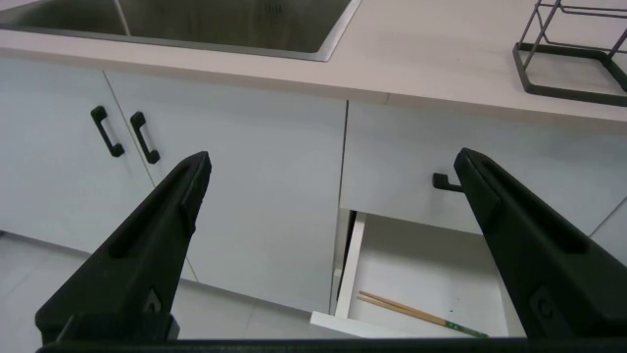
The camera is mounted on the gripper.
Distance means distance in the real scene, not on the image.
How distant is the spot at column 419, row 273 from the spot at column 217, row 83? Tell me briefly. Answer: Around 0.538 meters, point to point.
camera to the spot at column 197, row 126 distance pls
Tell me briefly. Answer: Around 0.527 meters.
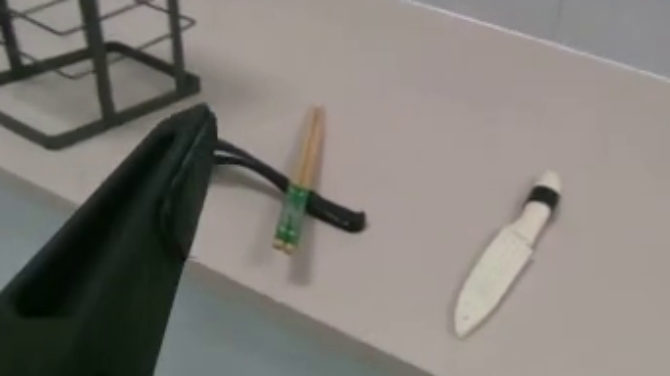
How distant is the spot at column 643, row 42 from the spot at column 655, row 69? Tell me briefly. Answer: Around 0.043 meters, point to point.
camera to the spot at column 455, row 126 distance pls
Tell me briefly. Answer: Around 0.583 meters.
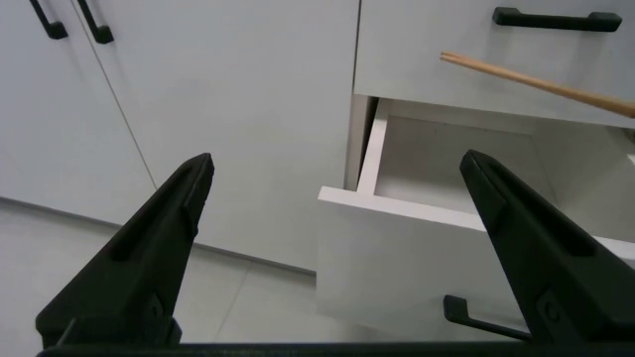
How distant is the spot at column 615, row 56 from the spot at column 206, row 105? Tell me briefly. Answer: Around 0.499 meters, point to point.
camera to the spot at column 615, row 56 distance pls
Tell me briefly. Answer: Around 0.325 meters.
